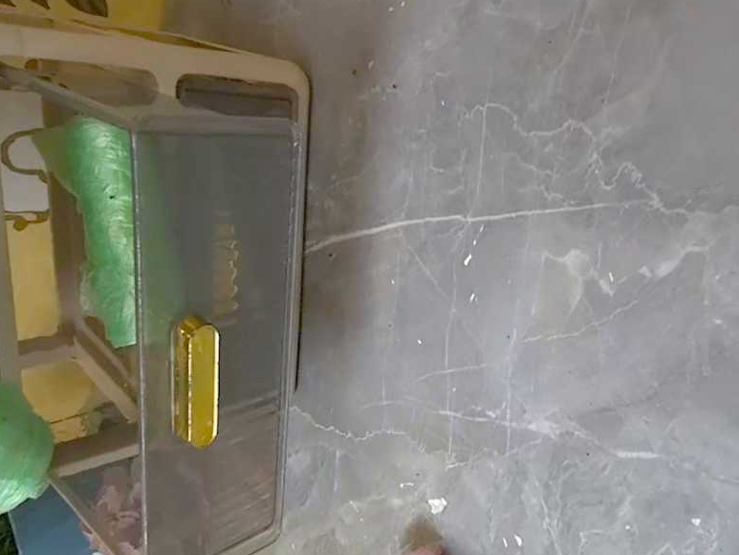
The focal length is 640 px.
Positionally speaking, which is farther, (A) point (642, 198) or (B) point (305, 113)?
(B) point (305, 113)

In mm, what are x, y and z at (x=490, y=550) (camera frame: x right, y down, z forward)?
(65, 132, 322)

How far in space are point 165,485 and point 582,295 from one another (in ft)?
0.60

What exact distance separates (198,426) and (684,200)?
7.93 inches

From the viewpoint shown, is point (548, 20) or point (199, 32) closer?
point (548, 20)

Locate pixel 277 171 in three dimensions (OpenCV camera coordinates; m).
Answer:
(-0.033, -0.038, 0.266)

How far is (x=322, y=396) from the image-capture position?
0.43 m

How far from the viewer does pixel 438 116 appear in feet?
1.04

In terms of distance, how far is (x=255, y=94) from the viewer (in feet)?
1.22

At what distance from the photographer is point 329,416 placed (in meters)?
0.43

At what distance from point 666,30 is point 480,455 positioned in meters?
0.20

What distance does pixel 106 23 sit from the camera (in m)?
0.56

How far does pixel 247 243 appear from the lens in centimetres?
26.5

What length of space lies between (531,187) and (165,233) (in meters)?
0.15

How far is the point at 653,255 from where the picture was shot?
0.769ft

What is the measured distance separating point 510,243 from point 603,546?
13.3cm

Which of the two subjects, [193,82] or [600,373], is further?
[193,82]

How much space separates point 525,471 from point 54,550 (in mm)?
462

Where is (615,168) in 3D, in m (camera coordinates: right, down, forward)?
(0.098, -0.040, 0.244)

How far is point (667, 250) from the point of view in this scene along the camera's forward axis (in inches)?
9.04

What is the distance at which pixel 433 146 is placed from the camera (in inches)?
12.69

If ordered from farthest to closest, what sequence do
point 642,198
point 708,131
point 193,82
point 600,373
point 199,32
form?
point 199,32 > point 193,82 > point 600,373 > point 642,198 > point 708,131

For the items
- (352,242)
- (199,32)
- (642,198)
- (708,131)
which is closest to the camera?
(708,131)
